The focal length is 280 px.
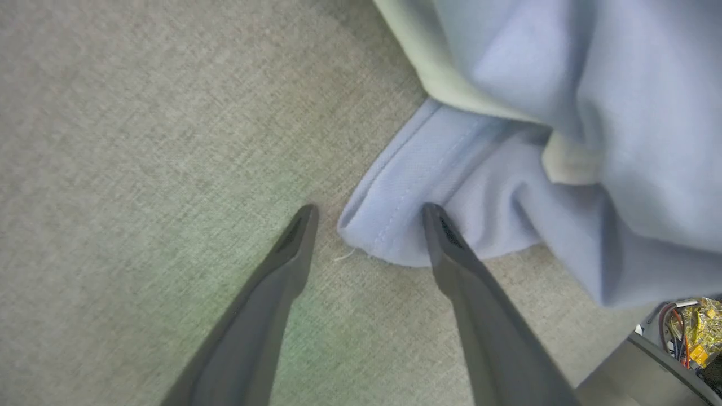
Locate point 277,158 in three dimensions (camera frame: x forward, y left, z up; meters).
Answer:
(0.101, 0.030, 0.013)

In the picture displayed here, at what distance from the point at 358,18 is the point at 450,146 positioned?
56 millimetres

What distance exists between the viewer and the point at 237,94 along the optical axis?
9.7cm

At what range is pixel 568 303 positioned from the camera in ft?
0.42

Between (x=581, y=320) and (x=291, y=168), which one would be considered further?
(x=581, y=320)

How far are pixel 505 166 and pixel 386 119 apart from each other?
48mm

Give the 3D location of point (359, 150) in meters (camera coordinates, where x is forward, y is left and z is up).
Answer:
(0.105, 0.000, 0.016)

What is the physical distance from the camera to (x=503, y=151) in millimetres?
105

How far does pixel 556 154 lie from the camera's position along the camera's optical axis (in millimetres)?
98

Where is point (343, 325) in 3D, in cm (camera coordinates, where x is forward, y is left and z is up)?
(11.4, 0.7, -5.4)

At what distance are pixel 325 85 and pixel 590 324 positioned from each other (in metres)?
0.17

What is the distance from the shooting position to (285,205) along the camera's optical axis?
105 mm

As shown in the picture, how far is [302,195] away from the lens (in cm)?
10.5

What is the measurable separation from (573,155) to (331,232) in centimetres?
9.1

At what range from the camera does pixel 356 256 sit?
11.2 centimetres

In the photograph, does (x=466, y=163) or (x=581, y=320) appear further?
(x=581, y=320)

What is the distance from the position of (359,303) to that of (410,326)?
0.03m

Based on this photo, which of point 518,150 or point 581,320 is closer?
point 518,150

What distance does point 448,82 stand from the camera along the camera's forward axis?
0.10 m

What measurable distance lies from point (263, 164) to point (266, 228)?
0.95 inches

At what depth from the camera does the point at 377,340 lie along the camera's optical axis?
0.12 m
